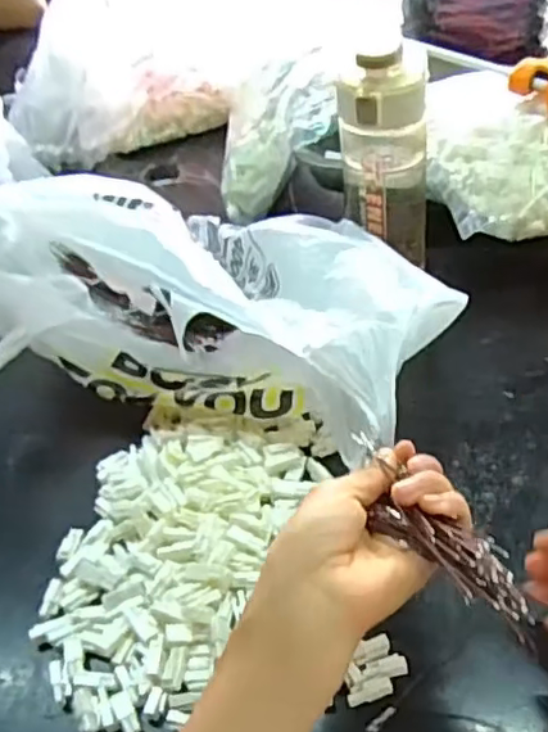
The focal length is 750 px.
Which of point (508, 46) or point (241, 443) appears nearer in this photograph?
point (241, 443)

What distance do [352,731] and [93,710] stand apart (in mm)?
145

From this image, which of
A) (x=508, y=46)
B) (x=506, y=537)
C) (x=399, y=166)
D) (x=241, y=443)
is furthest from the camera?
(x=508, y=46)

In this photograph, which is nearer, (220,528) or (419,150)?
(220,528)

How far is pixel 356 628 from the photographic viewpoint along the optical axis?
1.014ft

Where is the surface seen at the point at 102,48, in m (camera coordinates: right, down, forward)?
(-0.205, -0.381, 0.999)

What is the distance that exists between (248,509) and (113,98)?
0.69 metres

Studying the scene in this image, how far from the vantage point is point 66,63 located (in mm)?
979

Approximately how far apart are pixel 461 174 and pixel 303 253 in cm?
17.3

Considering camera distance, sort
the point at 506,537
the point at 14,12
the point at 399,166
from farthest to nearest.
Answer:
1. the point at 14,12
2. the point at 399,166
3. the point at 506,537

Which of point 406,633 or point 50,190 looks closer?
point 406,633

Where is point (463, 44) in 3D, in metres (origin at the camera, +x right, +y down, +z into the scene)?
(0.219, -0.363, 0.892)

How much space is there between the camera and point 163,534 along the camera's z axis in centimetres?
48.1

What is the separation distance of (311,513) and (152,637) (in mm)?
156

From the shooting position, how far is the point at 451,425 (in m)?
0.56

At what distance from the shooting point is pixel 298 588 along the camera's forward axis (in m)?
0.31

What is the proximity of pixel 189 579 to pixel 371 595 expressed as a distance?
6.80 inches

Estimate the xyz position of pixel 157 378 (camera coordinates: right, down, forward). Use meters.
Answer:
(-0.088, 0.011, 0.590)

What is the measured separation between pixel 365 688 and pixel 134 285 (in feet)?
0.99

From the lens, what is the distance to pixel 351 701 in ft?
1.29

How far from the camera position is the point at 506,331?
2.044ft

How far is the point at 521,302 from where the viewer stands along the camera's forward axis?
64.8 cm

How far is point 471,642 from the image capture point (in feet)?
1.35
